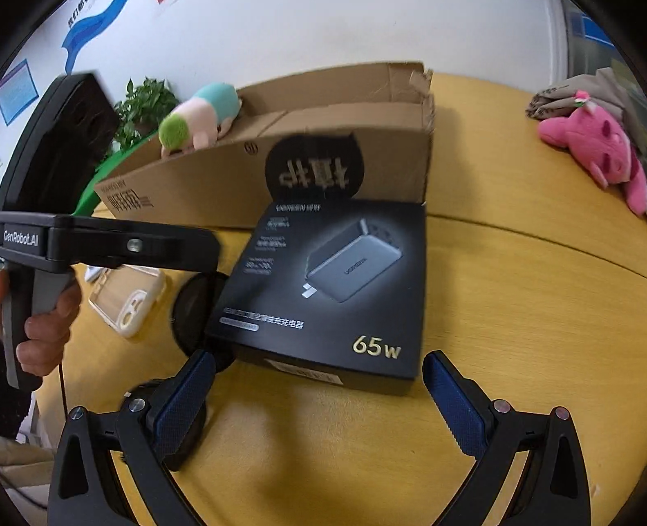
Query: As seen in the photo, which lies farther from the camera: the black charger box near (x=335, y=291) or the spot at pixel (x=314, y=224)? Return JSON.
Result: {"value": "spot at pixel (x=314, y=224)"}
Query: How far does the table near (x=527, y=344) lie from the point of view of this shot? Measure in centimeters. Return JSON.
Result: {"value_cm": 10.2}
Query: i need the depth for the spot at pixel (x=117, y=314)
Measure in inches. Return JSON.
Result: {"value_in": 7.2}
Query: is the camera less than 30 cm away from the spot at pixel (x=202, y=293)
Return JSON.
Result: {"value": true}
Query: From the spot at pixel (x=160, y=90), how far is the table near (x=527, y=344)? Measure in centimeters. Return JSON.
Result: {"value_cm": 143.5}
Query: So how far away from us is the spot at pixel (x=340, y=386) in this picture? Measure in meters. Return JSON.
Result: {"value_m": 0.116}
